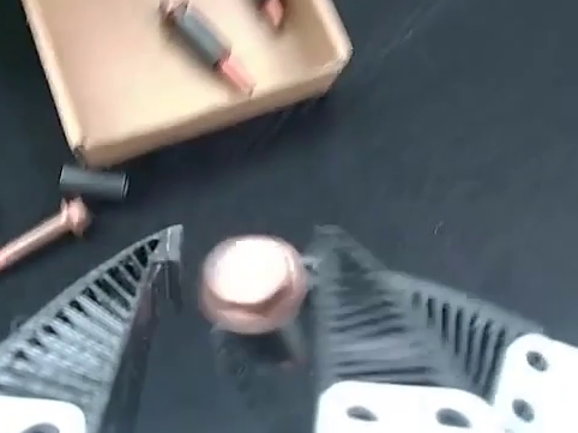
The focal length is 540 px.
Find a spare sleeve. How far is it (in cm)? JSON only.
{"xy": [91, 184], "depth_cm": 27.5}
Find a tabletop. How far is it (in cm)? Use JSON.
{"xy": [453, 55], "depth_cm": 32.5}
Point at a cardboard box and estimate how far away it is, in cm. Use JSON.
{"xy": [91, 19], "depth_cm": 29.6}
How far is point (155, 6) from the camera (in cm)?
30.1
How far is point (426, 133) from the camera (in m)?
0.31
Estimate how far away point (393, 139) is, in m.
0.31
